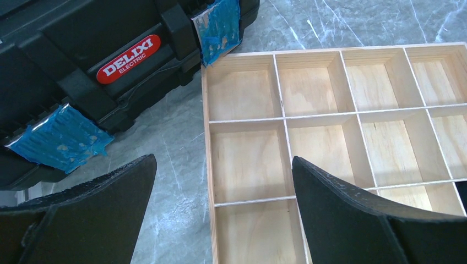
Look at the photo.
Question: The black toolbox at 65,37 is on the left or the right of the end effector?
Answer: Left

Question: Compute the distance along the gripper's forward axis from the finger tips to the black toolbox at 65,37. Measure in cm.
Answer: 10.2 cm

